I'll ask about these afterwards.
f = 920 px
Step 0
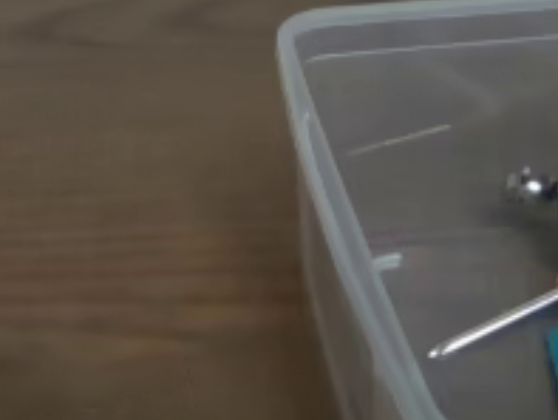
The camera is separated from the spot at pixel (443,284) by 359 mm.
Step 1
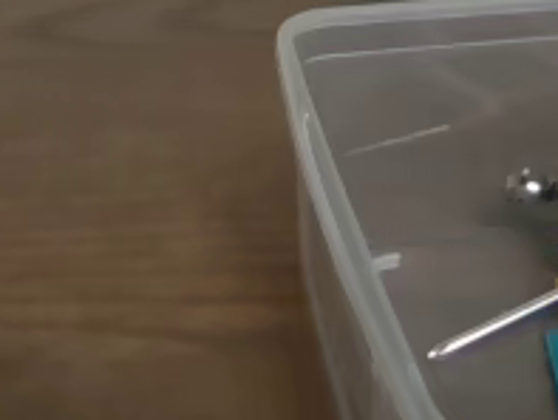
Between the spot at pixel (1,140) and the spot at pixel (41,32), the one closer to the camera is the spot at pixel (1,140).
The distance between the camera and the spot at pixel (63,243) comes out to 371 mm.
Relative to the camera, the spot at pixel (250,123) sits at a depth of 441 mm.
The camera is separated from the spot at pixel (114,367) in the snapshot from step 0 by 322 mm.
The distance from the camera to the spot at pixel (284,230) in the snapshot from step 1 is 380 mm.
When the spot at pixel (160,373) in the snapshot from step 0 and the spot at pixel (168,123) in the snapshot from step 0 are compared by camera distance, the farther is the spot at pixel (168,123) in the snapshot from step 0.
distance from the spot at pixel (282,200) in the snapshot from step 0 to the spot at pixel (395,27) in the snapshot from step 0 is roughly 106 mm
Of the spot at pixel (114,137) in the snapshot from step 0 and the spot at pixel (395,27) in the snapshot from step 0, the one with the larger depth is the spot at pixel (114,137) in the snapshot from step 0.
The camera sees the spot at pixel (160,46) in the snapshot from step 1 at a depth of 496 mm.
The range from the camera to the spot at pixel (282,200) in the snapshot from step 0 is 397 mm.
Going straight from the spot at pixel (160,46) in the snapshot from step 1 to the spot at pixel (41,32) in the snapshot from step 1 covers 71 mm.
